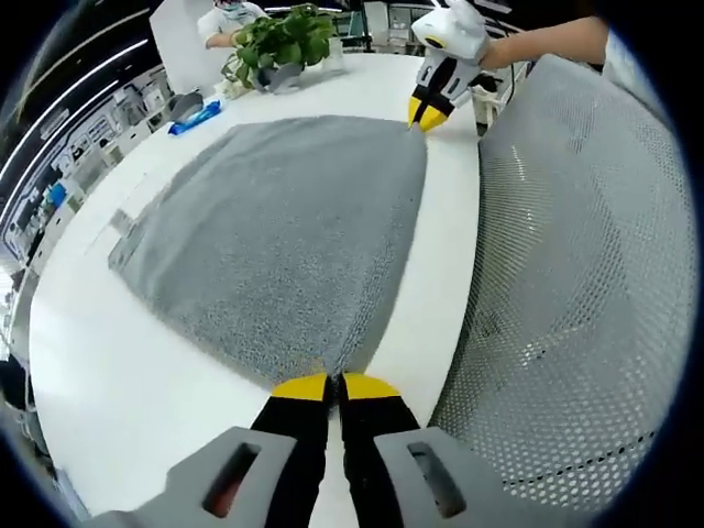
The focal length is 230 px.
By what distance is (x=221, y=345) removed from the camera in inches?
5.06

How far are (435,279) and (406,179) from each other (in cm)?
10.6

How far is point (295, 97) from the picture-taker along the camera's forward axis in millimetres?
436

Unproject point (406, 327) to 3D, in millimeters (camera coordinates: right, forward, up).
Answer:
(38, 136, -36)

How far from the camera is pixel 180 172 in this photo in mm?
280

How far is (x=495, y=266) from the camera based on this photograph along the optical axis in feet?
0.48

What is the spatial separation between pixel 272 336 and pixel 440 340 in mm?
101

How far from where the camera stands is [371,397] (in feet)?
0.27

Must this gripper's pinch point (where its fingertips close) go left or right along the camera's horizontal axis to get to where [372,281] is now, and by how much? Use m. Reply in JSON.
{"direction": "right", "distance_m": 0.020}

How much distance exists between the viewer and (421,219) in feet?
0.60

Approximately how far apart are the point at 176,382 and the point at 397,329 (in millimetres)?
162

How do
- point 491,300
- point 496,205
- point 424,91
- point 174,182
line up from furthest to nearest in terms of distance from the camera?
point 174,182 > point 424,91 > point 496,205 > point 491,300

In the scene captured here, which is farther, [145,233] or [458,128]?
[458,128]

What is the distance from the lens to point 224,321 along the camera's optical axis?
0.14 metres

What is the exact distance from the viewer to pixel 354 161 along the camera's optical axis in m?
0.22

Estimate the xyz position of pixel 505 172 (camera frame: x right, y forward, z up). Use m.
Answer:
(0.164, 0.181, 0.097)

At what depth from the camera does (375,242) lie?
0.16 metres

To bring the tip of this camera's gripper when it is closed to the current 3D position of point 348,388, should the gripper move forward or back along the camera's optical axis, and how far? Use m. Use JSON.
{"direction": "back", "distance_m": 0.035}

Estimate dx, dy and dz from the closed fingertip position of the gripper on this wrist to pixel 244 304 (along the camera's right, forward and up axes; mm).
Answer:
(-63, 18, 27)

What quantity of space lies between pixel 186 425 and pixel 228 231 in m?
0.16

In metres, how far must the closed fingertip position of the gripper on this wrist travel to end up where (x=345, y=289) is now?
0.04

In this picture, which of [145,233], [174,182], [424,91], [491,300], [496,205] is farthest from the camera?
[174,182]

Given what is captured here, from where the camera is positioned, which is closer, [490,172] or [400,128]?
[490,172]

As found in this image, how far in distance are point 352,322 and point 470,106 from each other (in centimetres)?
51.5

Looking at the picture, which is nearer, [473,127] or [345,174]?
[345,174]

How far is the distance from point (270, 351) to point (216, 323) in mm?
46

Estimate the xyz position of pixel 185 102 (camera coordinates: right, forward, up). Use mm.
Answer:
(-432, 399, 448)
